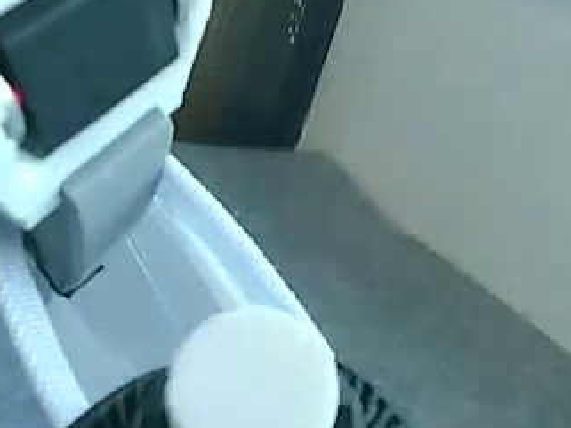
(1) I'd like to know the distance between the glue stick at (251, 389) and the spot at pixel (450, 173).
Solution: 54.5 centimeters
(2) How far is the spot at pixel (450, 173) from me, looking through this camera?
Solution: 63.3 centimeters
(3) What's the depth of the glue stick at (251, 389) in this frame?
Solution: 10.8 centimeters
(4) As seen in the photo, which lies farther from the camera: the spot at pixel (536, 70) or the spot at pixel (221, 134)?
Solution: the spot at pixel (221, 134)
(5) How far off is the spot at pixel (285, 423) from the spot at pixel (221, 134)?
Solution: 66.9 centimeters
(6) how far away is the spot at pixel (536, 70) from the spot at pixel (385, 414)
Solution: 50.0 centimeters
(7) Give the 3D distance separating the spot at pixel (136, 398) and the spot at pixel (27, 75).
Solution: 5.0 centimeters
